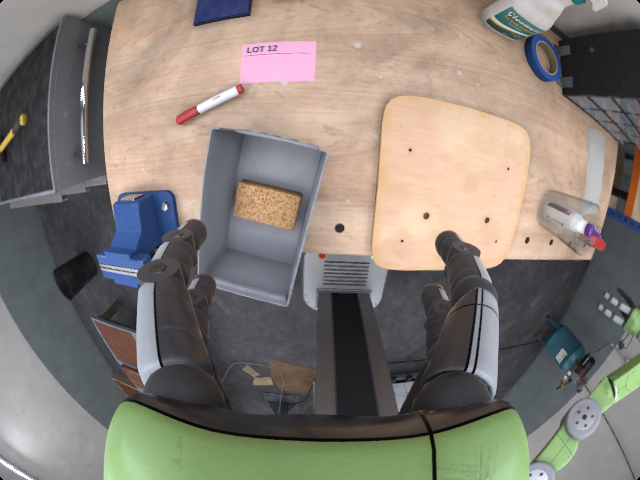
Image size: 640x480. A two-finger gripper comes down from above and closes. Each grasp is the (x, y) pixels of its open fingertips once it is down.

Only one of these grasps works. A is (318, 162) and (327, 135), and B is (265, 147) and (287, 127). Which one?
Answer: B

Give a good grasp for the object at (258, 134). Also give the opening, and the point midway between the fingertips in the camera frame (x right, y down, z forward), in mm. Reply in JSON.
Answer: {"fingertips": [[269, 120], [285, 155]], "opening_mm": 61, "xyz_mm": [-64, -155, 336]}

